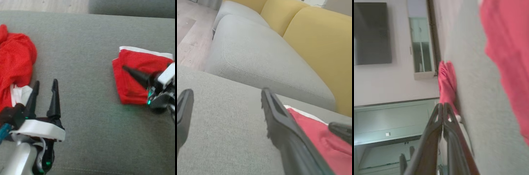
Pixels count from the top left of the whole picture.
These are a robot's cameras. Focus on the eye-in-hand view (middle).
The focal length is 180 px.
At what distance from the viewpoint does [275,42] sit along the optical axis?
1147 mm

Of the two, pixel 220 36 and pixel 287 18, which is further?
pixel 287 18

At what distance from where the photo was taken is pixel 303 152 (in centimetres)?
7.1

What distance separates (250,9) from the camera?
242.6 cm

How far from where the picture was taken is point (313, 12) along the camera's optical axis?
4.622ft

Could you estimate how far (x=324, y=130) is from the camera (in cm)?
34.2

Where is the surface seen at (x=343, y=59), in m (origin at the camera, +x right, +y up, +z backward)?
(0.385, 0.143, -0.955)

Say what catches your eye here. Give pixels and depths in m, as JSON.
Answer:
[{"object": "grey seat", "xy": [255, 56], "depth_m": 0.748}]

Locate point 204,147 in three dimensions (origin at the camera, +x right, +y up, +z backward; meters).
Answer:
(-0.085, -0.087, -0.243)

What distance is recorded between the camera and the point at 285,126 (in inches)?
3.19

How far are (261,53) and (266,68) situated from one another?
117mm

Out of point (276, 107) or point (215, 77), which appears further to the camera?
point (215, 77)

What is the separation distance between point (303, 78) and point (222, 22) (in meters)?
0.82

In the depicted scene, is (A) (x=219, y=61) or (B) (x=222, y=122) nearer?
(B) (x=222, y=122)

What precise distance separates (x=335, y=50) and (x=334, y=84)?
0.660ft

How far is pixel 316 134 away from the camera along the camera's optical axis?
334 millimetres

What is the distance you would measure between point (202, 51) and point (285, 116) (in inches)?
58.91

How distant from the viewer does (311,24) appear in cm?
134.4
